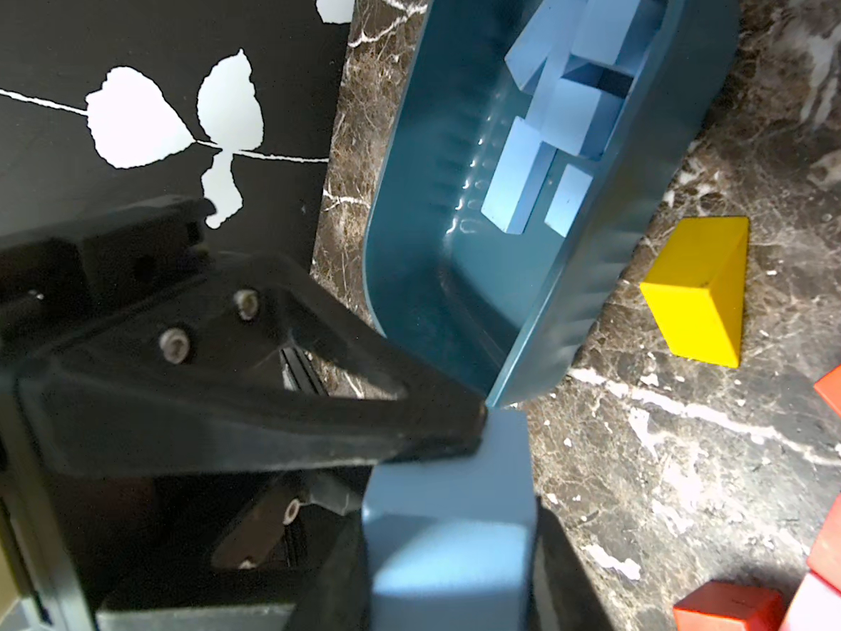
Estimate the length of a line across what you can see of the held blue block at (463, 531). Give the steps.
Real size ~ 2.9 cm
Edges: (362, 525), (535, 536)
Size in the image = sqrt((535 - 362)**2 + (536 - 525)**2) = 173 px
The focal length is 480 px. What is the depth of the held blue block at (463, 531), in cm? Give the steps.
Distance = focal length * real size / size in the image = 480 * 2.9 / 173 = 8.0 cm
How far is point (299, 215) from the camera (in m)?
0.646
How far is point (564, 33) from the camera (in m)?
0.241
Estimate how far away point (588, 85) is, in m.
0.248
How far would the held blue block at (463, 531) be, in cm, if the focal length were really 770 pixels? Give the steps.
Distance = focal length * real size / size in the image = 770 * 2.9 / 173 = 12.9 cm
